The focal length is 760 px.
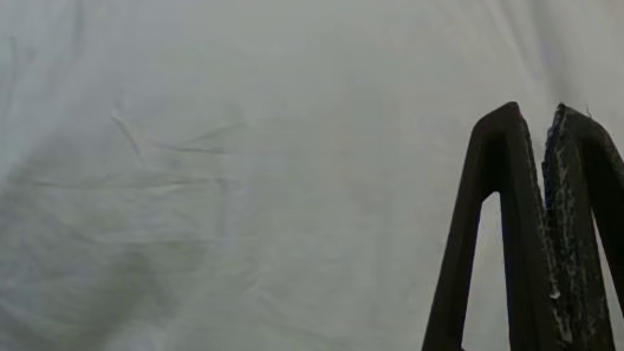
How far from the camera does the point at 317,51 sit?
0.41m

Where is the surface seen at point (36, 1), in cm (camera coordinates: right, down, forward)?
(-16.5, -10.8, 52.2)

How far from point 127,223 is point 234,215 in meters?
0.06

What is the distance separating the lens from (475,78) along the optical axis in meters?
0.39

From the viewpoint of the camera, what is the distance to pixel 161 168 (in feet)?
1.37

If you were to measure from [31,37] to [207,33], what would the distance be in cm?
13.6

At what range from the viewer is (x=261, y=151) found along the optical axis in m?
0.41

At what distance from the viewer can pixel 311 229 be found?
1.305 ft

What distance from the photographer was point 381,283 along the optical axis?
387 millimetres

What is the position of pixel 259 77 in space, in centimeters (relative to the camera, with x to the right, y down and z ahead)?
(-2.5, -5.1, 41.1)

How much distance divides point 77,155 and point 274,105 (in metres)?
0.10

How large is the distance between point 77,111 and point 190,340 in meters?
0.13

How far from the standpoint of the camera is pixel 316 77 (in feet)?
1.33

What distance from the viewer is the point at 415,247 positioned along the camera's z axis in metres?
0.38

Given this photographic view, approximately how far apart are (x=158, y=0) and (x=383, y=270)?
0.19 metres

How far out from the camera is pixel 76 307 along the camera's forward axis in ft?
1.47

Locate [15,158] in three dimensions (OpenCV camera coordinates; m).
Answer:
(-0.144, -0.009, 0.429)
